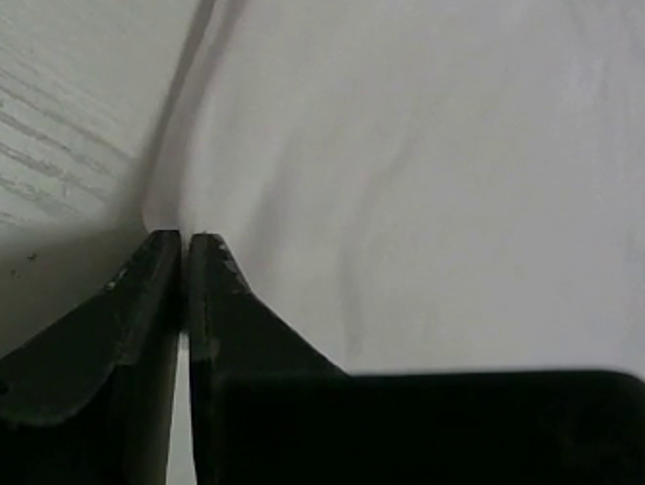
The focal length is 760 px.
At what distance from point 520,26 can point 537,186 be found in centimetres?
6.4

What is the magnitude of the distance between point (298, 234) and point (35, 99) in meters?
0.08

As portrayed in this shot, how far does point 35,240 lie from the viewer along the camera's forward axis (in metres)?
0.13

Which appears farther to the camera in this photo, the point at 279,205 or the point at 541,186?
the point at 541,186

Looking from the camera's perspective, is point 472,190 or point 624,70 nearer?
point 472,190

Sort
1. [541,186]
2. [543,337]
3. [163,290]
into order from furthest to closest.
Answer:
[543,337] > [541,186] > [163,290]

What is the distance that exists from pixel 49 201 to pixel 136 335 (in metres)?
0.05

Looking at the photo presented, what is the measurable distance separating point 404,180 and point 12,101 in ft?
0.42

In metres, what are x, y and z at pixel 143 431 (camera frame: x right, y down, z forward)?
(-0.022, 0.024, 0.094)

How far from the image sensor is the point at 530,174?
0.29 metres

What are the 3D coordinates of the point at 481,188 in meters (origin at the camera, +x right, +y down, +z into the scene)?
(0.053, -0.019, 0.266)

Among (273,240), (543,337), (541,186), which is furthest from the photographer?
(543,337)

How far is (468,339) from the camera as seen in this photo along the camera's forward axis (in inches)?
10.64

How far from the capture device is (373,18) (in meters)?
0.20

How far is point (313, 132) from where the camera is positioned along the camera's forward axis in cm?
18.6

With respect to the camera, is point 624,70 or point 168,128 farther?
point 624,70

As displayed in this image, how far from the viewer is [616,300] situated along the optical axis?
395 mm

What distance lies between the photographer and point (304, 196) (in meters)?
0.19

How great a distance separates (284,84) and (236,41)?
19mm

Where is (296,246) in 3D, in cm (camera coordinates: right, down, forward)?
(-0.7, 0.1, 18.6)

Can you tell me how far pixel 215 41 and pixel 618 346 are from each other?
1.028ft

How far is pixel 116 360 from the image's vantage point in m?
0.08

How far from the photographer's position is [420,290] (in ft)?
0.79
